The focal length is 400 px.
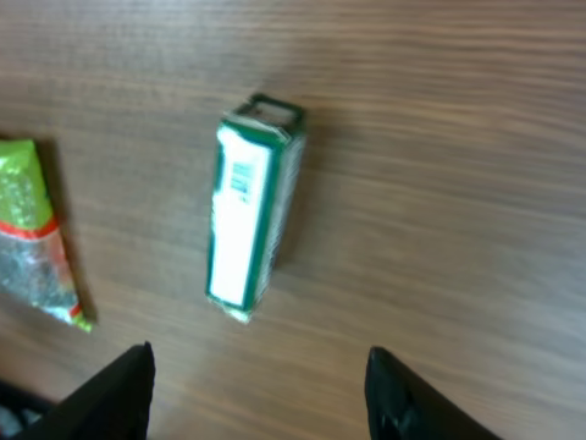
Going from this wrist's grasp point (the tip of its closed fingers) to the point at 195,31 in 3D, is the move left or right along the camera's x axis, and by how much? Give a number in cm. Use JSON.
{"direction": "left", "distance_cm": 3.1}

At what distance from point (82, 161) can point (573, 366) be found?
0.870 feet

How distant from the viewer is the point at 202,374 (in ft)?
0.95

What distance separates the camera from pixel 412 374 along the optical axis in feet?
0.26

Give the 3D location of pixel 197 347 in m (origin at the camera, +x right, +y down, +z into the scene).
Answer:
(-0.068, 0.090, 0.274)

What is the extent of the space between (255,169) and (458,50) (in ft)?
0.26

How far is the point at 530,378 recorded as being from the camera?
0.648ft

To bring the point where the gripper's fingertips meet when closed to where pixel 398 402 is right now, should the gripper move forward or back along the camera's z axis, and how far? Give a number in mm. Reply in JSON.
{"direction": "back", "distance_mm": 20}

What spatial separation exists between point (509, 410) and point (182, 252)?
19.4 centimetres

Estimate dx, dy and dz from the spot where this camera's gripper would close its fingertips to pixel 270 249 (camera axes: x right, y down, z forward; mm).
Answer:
(-2, -21, 87)

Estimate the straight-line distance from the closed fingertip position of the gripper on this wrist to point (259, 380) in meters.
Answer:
0.19

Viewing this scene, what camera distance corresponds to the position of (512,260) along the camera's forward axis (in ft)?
0.56

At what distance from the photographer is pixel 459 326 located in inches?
7.67

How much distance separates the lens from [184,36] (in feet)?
0.53

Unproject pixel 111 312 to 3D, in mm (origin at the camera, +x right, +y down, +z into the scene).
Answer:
(-137, 70, 287)

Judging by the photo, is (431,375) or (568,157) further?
(431,375)

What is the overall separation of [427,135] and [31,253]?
0.25m

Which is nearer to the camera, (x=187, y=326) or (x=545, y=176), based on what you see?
(x=545, y=176)

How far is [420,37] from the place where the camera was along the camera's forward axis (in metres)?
0.14

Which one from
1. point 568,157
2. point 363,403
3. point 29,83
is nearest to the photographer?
point 568,157

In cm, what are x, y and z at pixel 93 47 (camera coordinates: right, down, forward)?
(-9.3, -8.1, 17.6)

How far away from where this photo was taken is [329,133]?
16.4 cm

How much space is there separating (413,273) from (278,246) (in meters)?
0.07

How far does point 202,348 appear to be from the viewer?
0.27 meters

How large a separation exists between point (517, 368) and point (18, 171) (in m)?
0.28

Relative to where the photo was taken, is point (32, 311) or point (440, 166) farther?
point (32, 311)

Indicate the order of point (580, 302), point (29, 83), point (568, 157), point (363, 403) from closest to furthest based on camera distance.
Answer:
point (568, 157), point (580, 302), point (29, 83), point (363, 403)
